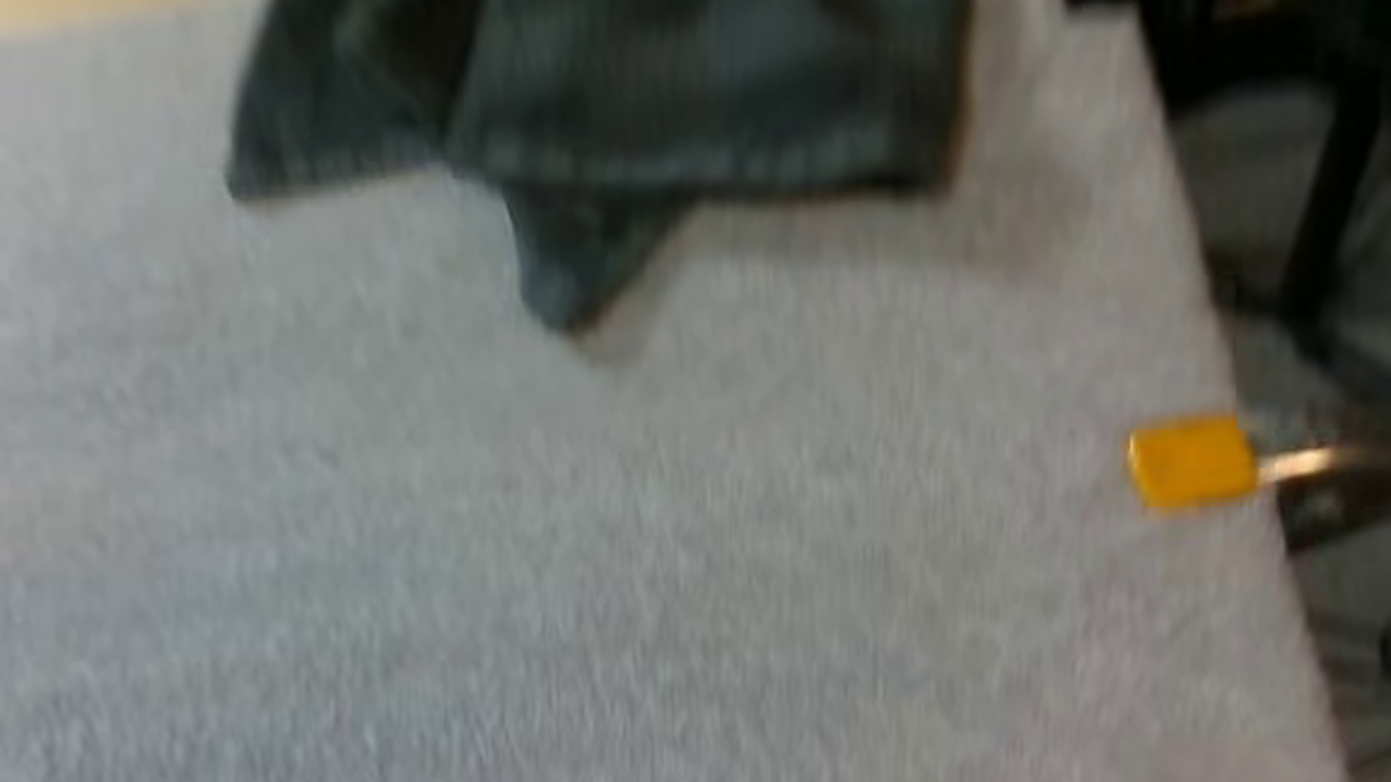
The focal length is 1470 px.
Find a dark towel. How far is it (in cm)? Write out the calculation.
Position in the image: (604, 92)
Endpoints: (235, 147), (952, 147)
Span in pixels = 952 − 235 = 717 px
Real span ≈ 26.2 cm
Depth = focal length × real span ÷ span in pixels = 1470 × 26.2 ÷ 717 = 53.7 cm
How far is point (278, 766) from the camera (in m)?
0.467
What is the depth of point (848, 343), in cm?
49.8
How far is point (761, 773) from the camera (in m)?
0.435
